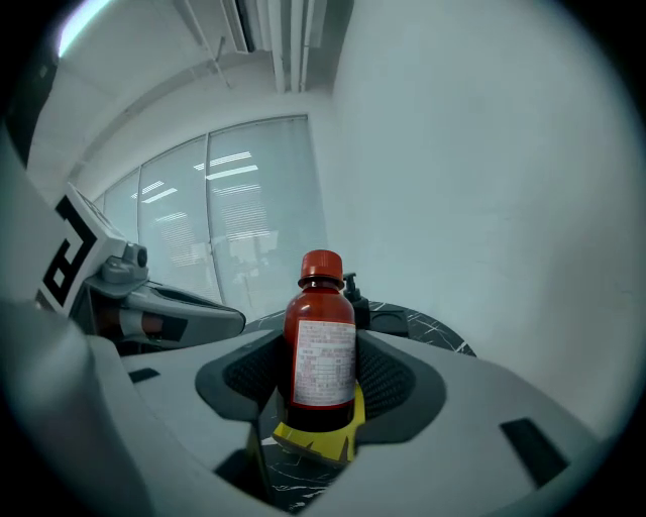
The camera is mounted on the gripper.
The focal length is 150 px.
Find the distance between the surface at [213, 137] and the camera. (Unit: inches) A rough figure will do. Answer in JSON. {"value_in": 44}
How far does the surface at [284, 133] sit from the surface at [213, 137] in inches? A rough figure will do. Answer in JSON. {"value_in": 30}
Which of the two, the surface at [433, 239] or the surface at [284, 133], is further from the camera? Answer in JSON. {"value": "surface at [284, 133]"}
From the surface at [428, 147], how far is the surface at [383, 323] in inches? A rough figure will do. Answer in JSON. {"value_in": 24}
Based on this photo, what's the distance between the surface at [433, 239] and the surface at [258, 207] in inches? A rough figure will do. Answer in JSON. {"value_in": 52}
